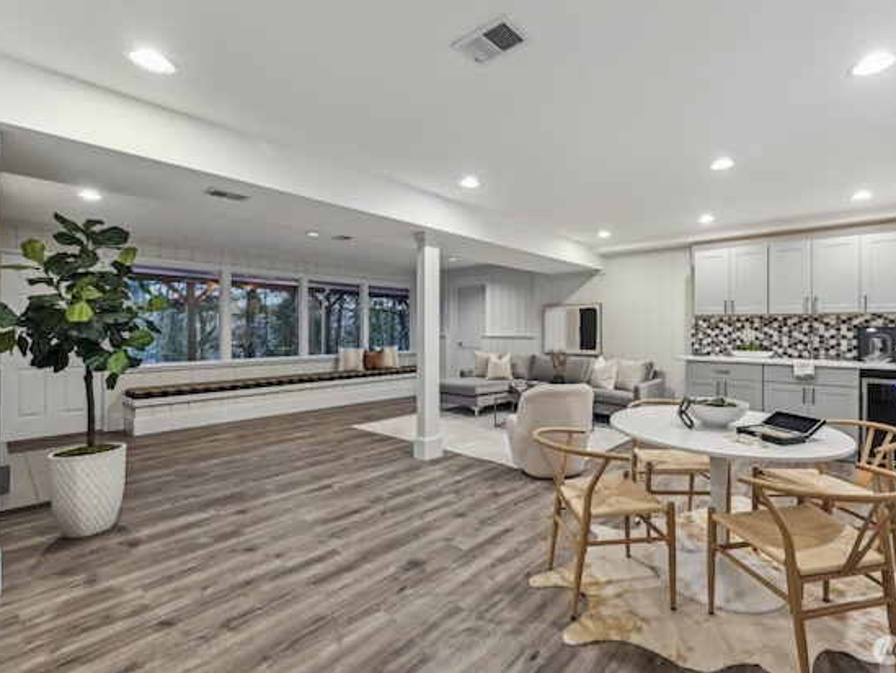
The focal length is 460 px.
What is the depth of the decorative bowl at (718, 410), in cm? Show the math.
Opposite edges: (688, 406), (748, 411)
Physical size ~ 31.4 cm
Size in pixels = sqrt((748 - 688)**2 + (411 - 406)**2) = 60 px
Distance = focal length * physical size / size in pixels = 460 * 31.4 / 60 = 240.7 cm
